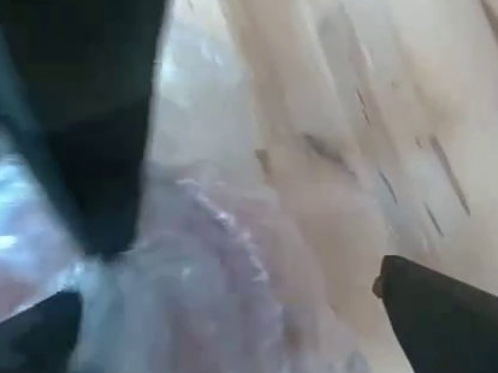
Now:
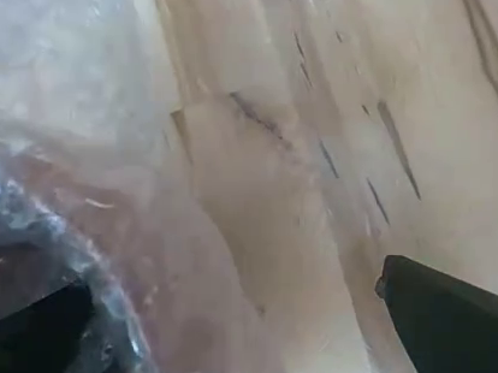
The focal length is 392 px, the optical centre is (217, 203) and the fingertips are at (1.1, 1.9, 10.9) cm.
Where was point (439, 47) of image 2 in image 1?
[483, 90]
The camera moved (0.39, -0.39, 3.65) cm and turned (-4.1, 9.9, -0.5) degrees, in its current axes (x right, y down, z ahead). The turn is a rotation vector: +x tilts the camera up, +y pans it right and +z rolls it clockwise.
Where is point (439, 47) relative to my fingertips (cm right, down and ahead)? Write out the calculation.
In image 1: (483, 90)
Lens distortion: small
With the camera's turn undone = (483, 90) rotated by (4.1, -9.9, 0.5) degrees = (399, 73)
Parallax in x = 399 - 439 = -40 px
Pixels from centre = 399 - 217 = 182 px
Depth = (focal length * move right - pixels from centre * move ahead) / parallax = (392 * 0.39 - 182 * 3.65) / (-40) = (152.88 - 664.3) / (-40) = -511.42 / (-40) = 12.8 cm
Right of the camera ≈ 7.4 cm
Down from the camera ≈ -5.2 cm
Offset = (right, down, depth) - fingertips = (7.4, -5.2, 12.8) - (1.1, 1.9, 10.9) = (6.3, -7.1, 1.9) cm
Would the fingertips close on that exact spot? no
